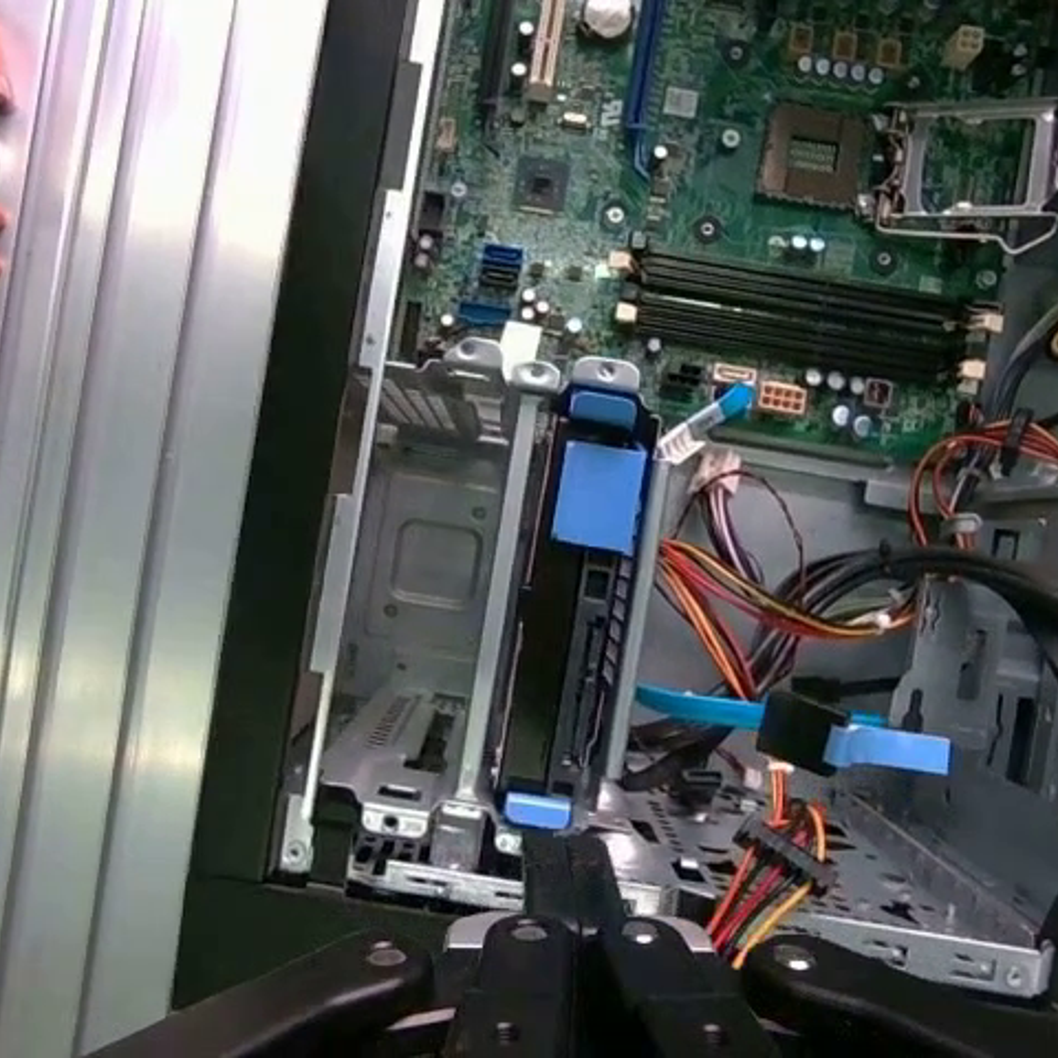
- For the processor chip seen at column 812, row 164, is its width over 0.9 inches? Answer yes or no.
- Yes.
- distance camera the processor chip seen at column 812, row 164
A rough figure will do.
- Roughly 14 inches.
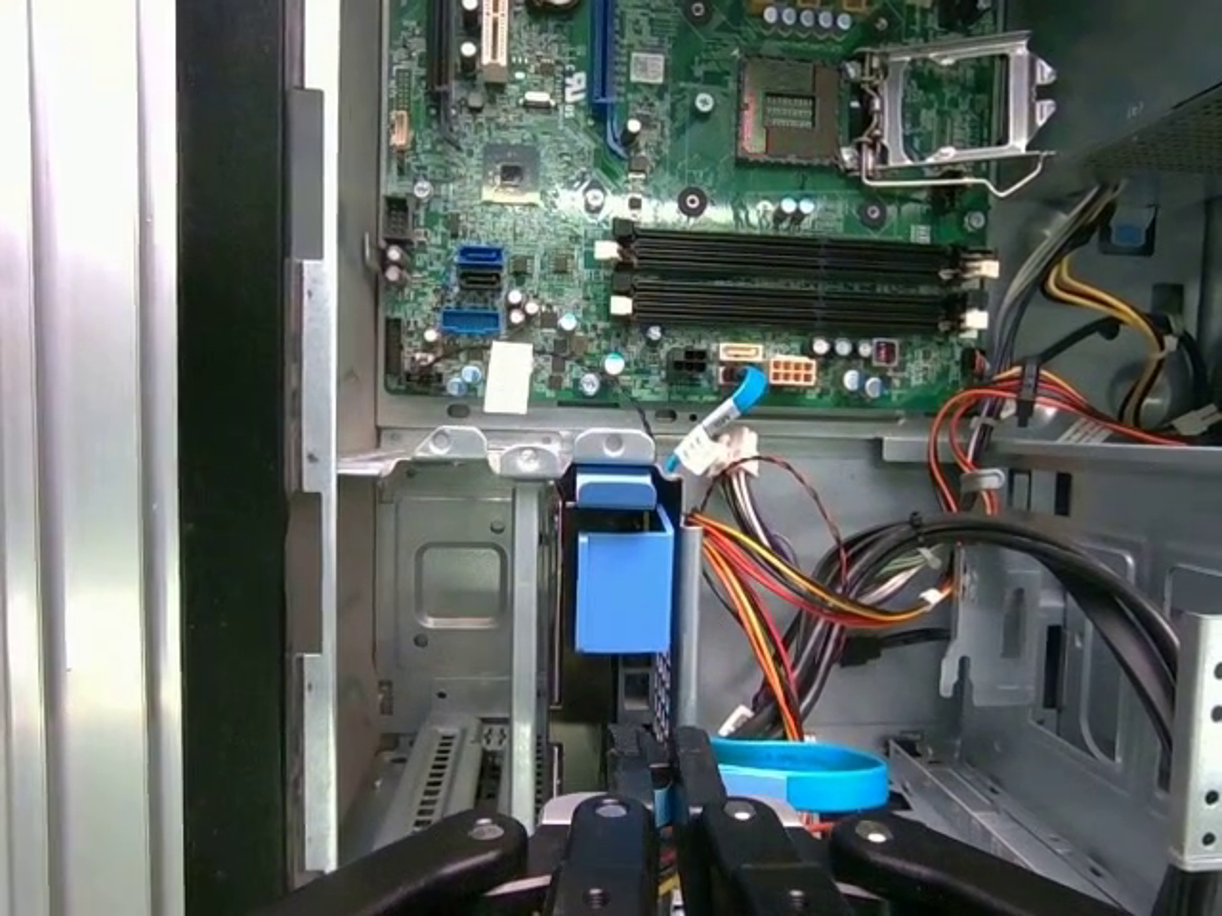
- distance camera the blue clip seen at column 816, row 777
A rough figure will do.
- Roughly 6 inches.
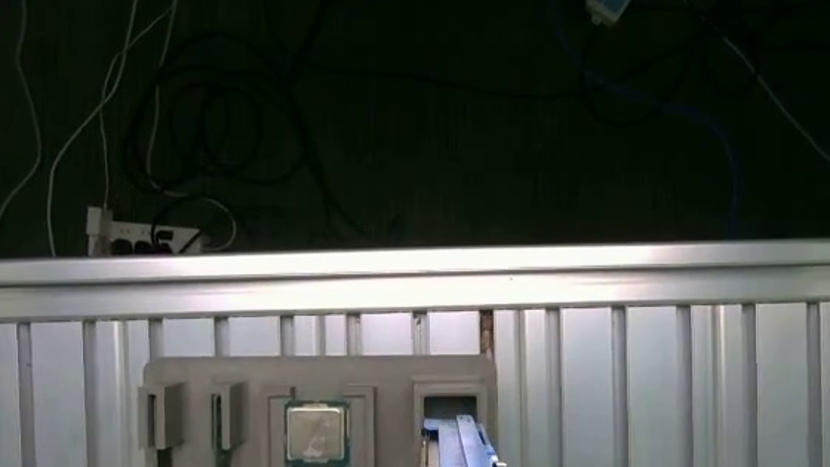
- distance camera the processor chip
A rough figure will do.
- Roughly 13 inches.
